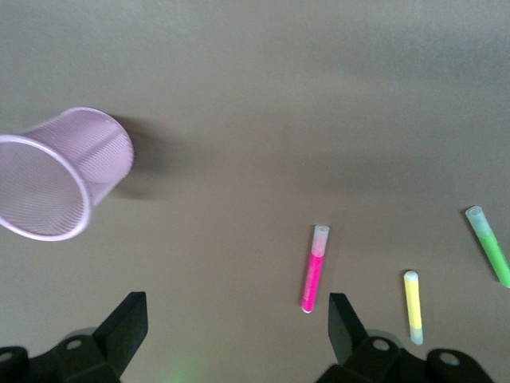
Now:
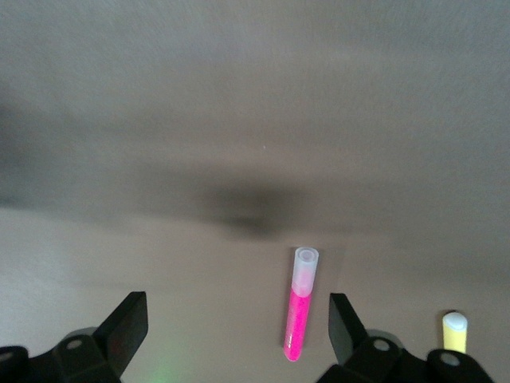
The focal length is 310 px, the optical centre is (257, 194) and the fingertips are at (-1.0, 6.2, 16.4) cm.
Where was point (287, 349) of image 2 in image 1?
[304, 302]
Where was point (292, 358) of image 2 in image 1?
[307, 310]
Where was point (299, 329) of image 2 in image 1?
[314, 284]
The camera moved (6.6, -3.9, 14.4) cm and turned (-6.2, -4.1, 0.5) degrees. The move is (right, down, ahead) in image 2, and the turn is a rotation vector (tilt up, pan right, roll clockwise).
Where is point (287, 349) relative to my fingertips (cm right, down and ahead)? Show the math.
In image 1: (304, 302)
Lens distortion: small
With the camera's turn undone = (304, 302) rotated by (6.2, 4.1, -0.5) degrees = (326, 266)
Shift in y = 266 - 349 = -83 px
Pixels from centre = 266 - 194 = 72 px
Depth = (focal length · move down - pixels from centre · move ahead) / shift = (310 · (-3.9) - 72 · 14.4) / (-83) = (-1209 - 1036.8) / (-83) = -2245.8 / (-83) = 27.1 cm
Right of the camera = (x - centre x) · depth / focal length = (287 - 257) · 27.1 / 310 = 2.6 cm
Down from the camera = (y - centre y) · depth / focal length = (349 - 194) · 27.1 / 310 = 13.6 cm
From the fingertips = (right, down, depth) - fingertips = (2.6, 13.6, 27.1) - (-1.0, 6.2, 16.4) = (3.6, 7.4, 10.7) cm
Would closing now pinch that exact spot? no
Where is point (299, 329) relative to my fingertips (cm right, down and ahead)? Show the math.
In image 1: (314, 284)
Lens distortion: small
With the camera's turn undone = (314, 284) rotated by (6.2, 4.1, -0.5) degrees = (336, 249)
Shift in y = 249 - 329 = -80 px
Pixels from centre = 249 - 194 = 55 px
Depth = (focal length · move down - pixels from centre · move ahead) / shift = (310 · (-3.9) - 55 · 14.4) / (-80) = (-1209 - 792) / (-80) = -2001 / (-80) = 25.0 cm
Right of the camera = (x - centre x) · depth / focal length = (299 - 257) · 25.0 / 310 = 3.4 cm
Down from the camera = (y - centre y) · depth / focal length = (329 - 194) · 25.0 / 310 = 10.9 cm
From the fingertips = (right, down, depth) - fingertips = (3.4, 10.9, 25.0) - (-1.0, 6.2, 16.4) = (4.4, 4.7, 8.6) cm
Would closing now pinch that exact spot? no
